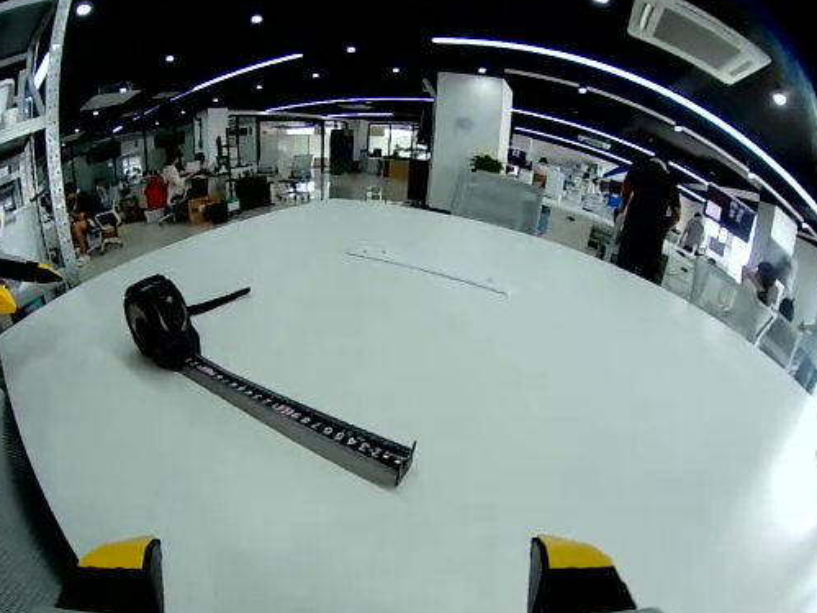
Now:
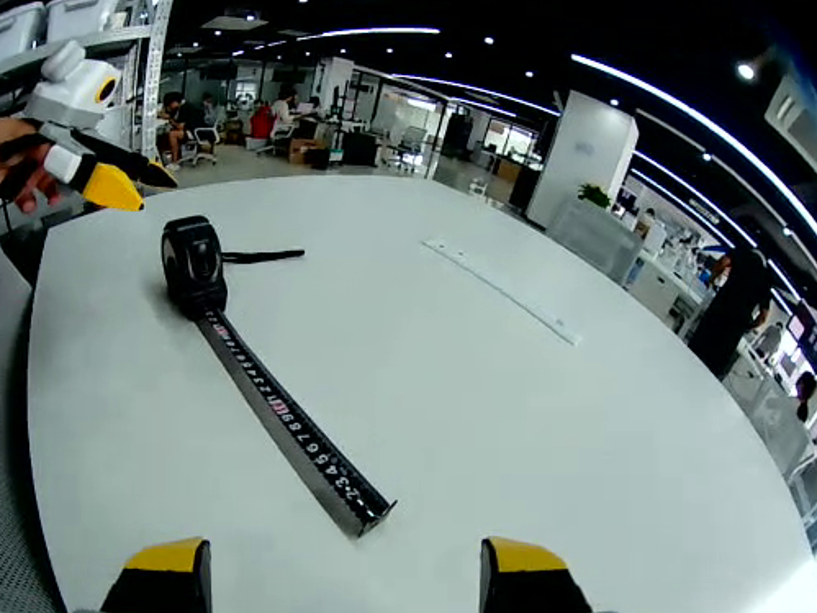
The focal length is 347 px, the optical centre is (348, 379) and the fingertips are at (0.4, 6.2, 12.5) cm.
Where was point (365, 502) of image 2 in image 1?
[390, 455]
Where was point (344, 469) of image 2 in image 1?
[361, 437]
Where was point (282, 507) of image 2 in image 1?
[314, 490]
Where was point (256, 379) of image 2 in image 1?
[254, 397]
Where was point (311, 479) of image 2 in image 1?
[337, 456]
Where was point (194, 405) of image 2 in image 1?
[206, 435]
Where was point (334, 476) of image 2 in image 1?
[356, 445]
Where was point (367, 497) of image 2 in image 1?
[390, 450]
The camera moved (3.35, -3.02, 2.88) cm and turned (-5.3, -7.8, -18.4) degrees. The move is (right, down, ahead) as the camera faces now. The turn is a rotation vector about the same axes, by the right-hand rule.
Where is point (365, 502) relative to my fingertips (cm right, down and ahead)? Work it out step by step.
Same point in image 1: (390, 455)
Lens distortion: small
Without the rotation = (390, 455) rotated by (5.3, 7.8, 18.4) degrees = (416, 441)
Shift in y = 441 - 502 = -61 px
Pixels from centre = 441 - 379 = 62 px
Depth = (focal length · move down - pixels from centre · move ahead) / shift = (347 · (-3.02) - 62 · 2.88) / (-61) = (-1047.94 - 178.56) / (-61) = -1226.5 / (-61) = 20.1 cm
Right of the camera ≈ 1.0 cm
Down from the camera ≈ 7.6 cm
From the fingertips = (right, down, depth) - fingertips = (1.0, 7.6, 20.1) - (0.4, 6.2, 12.5) = (0.6, 1.4, 7.6) cm
If I closed now, would that point be between the fingertips? no
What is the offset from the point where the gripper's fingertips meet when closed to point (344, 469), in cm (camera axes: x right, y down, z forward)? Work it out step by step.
Same point in image 1: (361, 437)
Lens distortion: small
Without the rotation = (361, 437) rotated by (5.3, 7.8, 18.4) degrees = (394, 414)
Shift in y = 414 - 469 = -55 px
Pixels from centre = 414 - 379 = 35 px
Depth = (focal length · move down - pixels from centre · move ahead) / shift = (347 · (-3.02) - 35 · 2.88) / (-55) = (-1047.94 - 100.8) / (-55) = -1148.74 / (-55) = 20.9 cm
Right of the camera ≈ -0.2 cm
Down from the camera ≈ 5.6 cm
From the fingertips = (right, down, depth) - fingertips = (-0.2, 5.6, 20.9) - (0.4, 6.2, 12.5) = (-0.6, -0.6, 8.4) cm
If I closed now, would that point be between the fingertips? no
